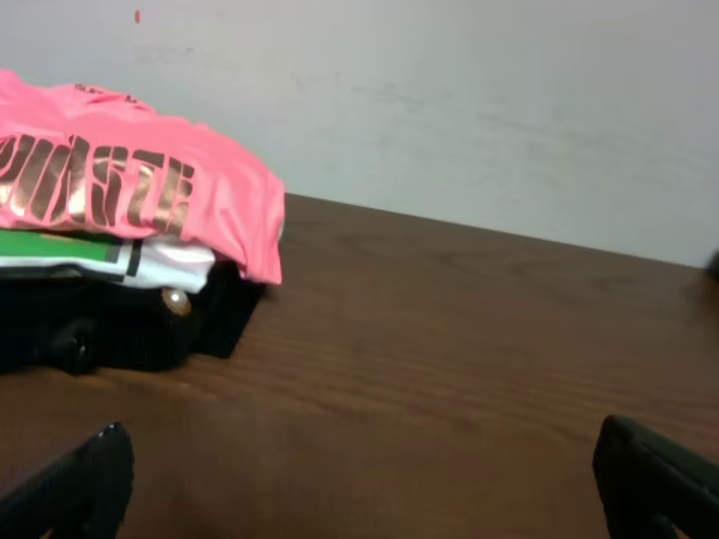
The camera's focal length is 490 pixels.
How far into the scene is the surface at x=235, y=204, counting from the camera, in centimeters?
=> 35.0 centimeters.
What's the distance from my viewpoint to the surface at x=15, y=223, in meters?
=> 0.275 meters.
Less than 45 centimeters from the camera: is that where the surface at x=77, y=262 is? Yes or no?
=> Yes.
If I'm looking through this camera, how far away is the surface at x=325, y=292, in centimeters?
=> 44.5 centimeters.
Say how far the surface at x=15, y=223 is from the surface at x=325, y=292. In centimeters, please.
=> 24.3 centimeters.
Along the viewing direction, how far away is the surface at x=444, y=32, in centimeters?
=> 53.1 centimeters.
